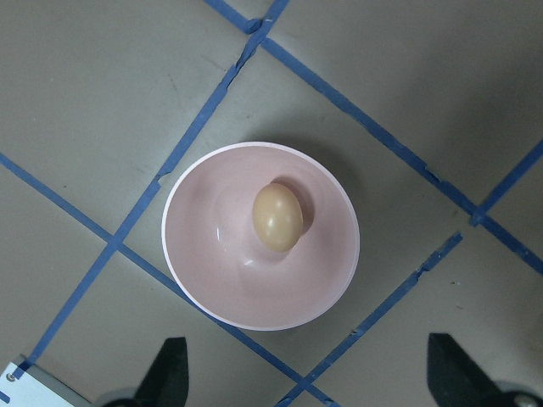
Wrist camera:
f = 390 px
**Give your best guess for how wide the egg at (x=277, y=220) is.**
0.042 metres.

